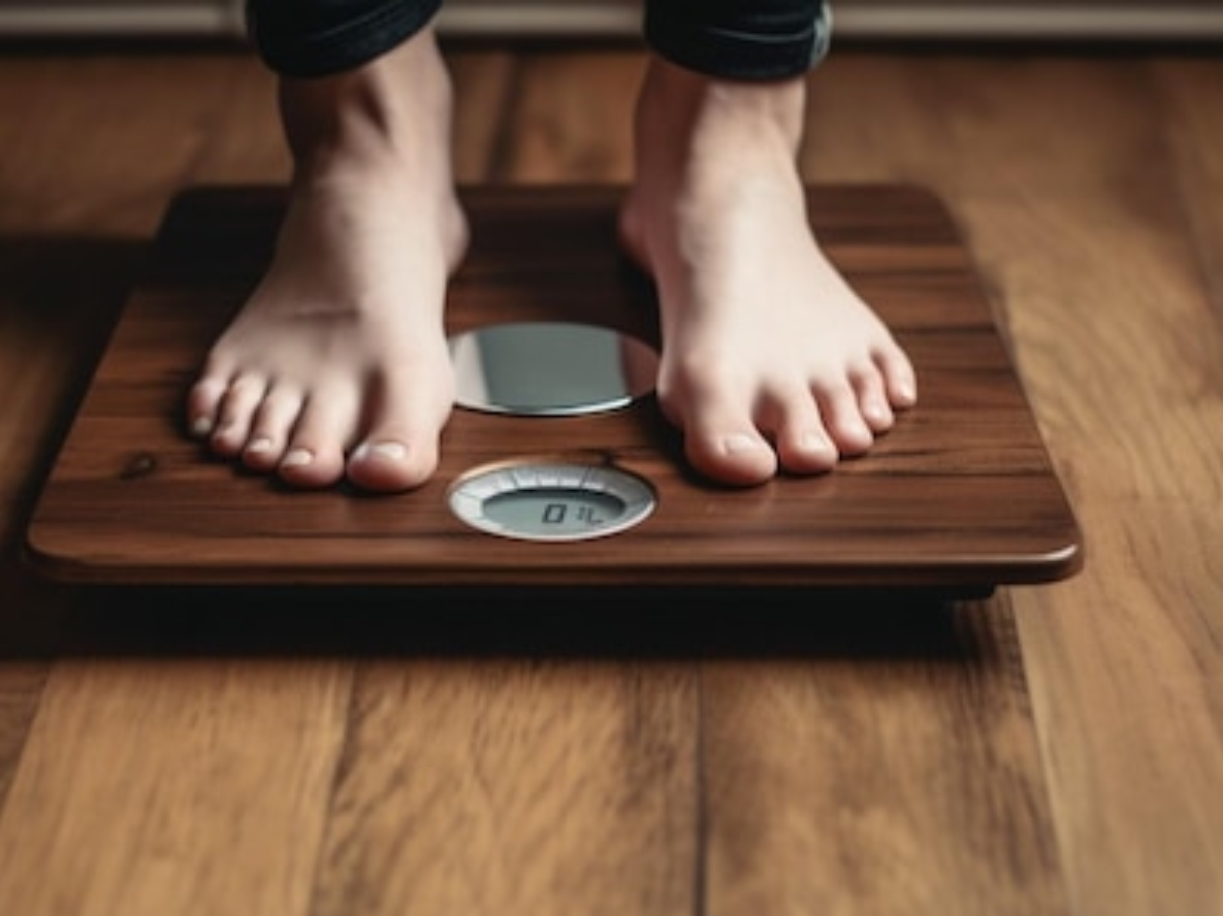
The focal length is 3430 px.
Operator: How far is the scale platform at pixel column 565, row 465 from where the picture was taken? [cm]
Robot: 113.7
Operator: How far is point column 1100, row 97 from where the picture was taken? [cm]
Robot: 150.8
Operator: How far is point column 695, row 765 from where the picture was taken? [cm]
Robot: 105.9
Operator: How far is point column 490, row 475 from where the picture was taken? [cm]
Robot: 113.4
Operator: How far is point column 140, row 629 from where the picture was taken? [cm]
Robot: 111.8
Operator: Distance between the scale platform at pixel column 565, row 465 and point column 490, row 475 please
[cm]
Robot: 2.5
